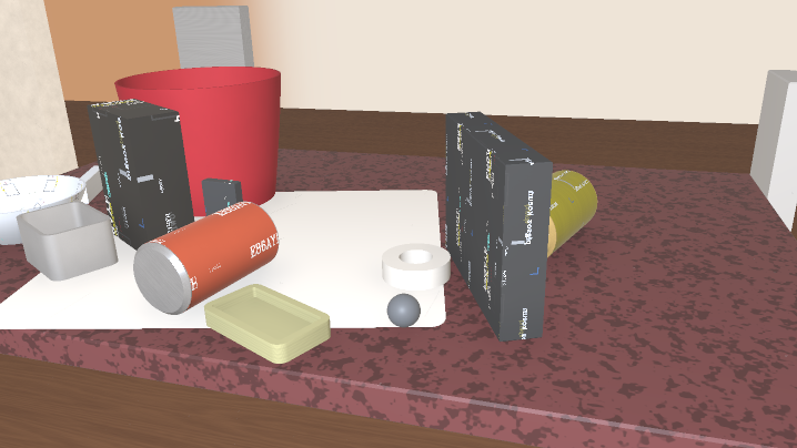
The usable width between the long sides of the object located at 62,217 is 6 centimeters.
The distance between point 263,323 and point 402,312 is 11 centimeters.
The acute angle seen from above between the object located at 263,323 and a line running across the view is 41°.
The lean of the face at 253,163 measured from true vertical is 8°.
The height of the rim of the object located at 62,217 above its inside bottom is 4 centimeters.
